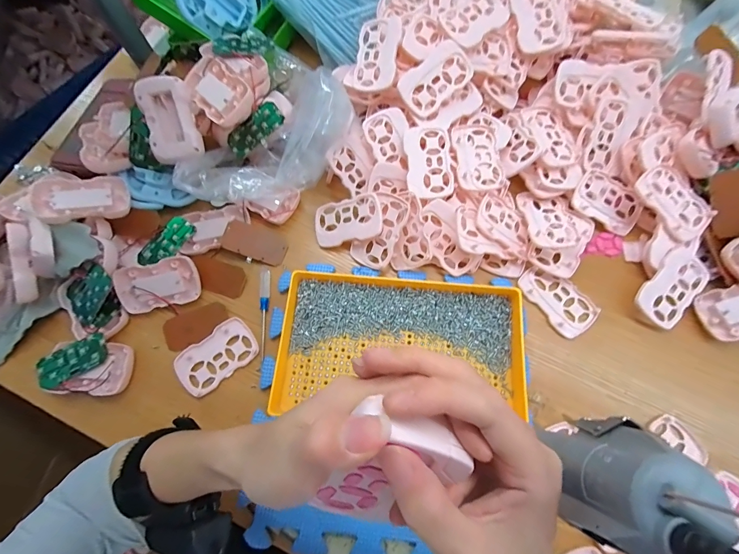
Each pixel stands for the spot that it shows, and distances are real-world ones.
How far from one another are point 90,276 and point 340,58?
1.372ft

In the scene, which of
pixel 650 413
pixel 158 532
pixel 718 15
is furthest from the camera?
pixel 718 15

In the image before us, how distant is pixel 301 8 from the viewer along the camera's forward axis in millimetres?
476

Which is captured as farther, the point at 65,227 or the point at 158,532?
the point at 65,227

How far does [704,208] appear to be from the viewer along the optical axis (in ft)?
1.27

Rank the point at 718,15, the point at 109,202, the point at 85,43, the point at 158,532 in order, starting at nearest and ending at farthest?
1. the point at 158,532
2. the point at 109,202
3. the point at 718,15
4. the point at 85,43

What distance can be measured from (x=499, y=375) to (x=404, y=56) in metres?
0.41

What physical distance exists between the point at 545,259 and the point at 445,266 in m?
0.12

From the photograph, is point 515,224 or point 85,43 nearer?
point 515,224

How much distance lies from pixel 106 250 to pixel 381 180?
31.8 centimetres

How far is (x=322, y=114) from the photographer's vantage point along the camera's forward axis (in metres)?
0.35

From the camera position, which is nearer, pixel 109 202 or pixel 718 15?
pixel 109 202

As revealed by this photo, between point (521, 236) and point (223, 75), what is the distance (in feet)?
1.28

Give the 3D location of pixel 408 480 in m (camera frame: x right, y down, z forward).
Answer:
(0.015, 0.077, 0.128)

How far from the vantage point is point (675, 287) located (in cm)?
37.9

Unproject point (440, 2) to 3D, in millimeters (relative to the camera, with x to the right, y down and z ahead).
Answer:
(87, -337, 418)

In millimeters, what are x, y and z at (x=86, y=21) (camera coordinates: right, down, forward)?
(-843, -762, 1014)

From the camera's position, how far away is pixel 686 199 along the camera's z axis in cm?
39.1

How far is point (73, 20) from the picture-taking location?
3.408 ft

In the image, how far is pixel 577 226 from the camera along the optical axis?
409 millimetres

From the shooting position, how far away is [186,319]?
0.39 meters

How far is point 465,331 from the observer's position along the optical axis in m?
0.36

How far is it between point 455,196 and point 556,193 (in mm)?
126
